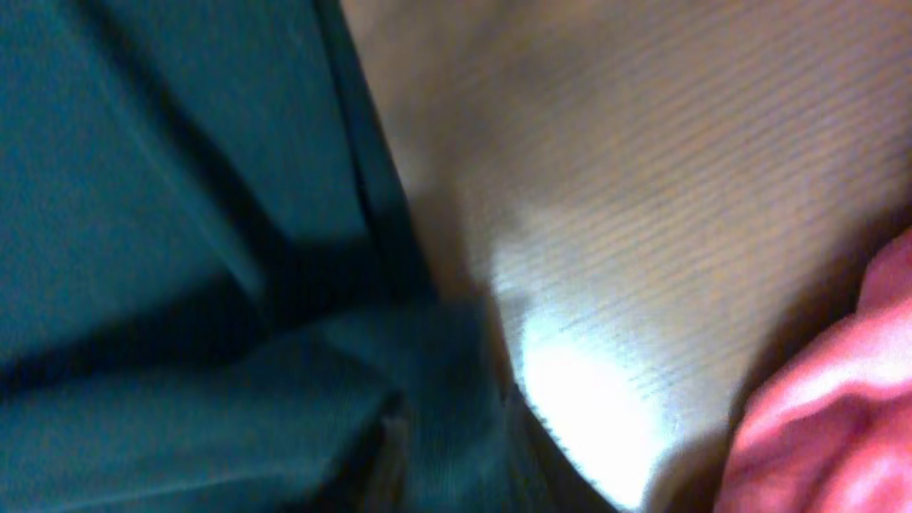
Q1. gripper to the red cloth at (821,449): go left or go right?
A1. Right

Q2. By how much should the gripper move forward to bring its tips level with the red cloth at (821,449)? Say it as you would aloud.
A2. Three centimetres

